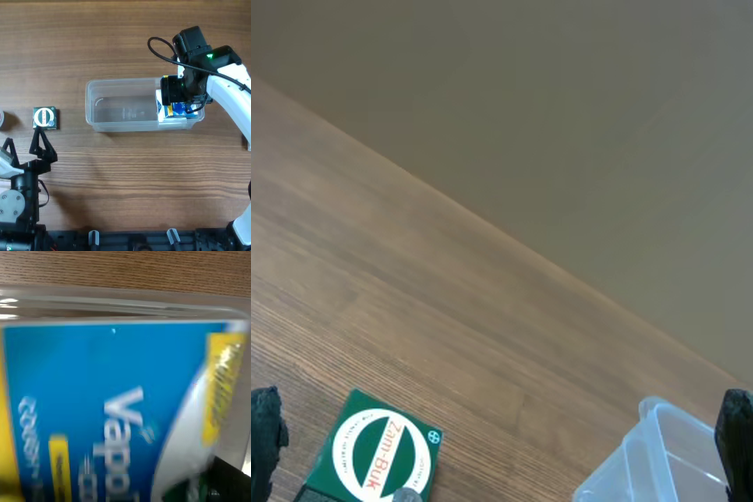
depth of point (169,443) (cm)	6.8
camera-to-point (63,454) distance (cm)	6.4
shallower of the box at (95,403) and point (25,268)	box at (95,403)
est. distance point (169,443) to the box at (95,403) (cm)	2.5
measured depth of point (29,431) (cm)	6.2
